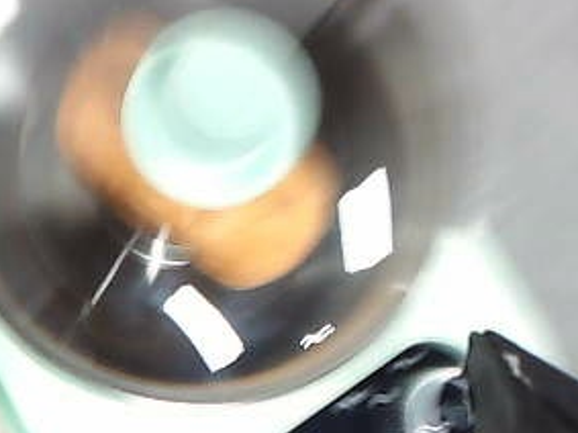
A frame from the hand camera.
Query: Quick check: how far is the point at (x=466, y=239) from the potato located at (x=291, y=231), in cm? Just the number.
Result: 11.5
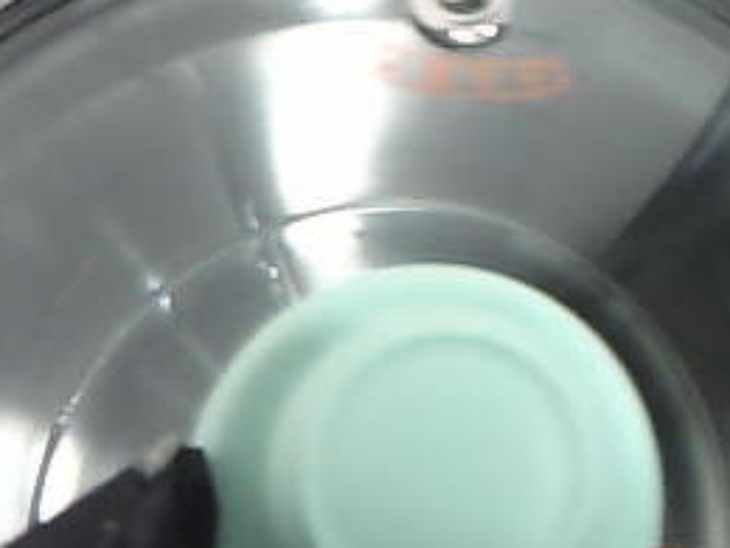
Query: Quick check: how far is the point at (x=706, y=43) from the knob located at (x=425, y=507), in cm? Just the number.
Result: 8.2
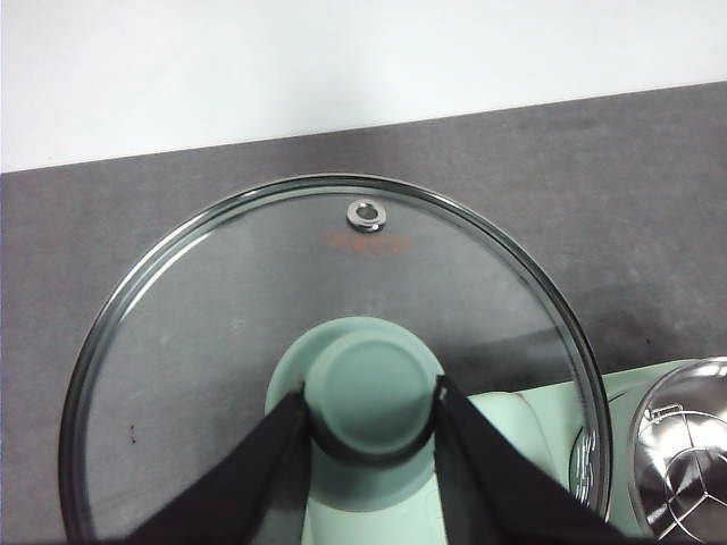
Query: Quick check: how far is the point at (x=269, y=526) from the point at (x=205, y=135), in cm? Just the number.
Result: 51.1
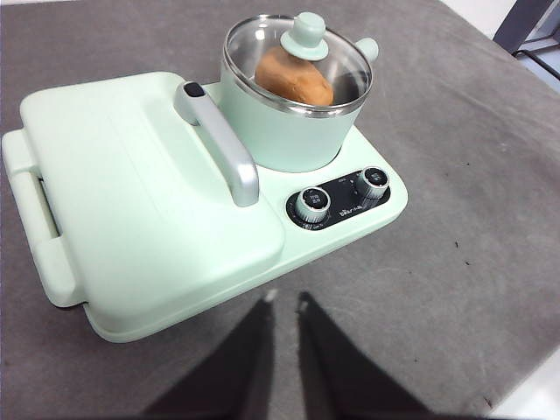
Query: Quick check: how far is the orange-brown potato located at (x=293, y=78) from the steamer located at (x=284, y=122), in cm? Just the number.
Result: 5.7
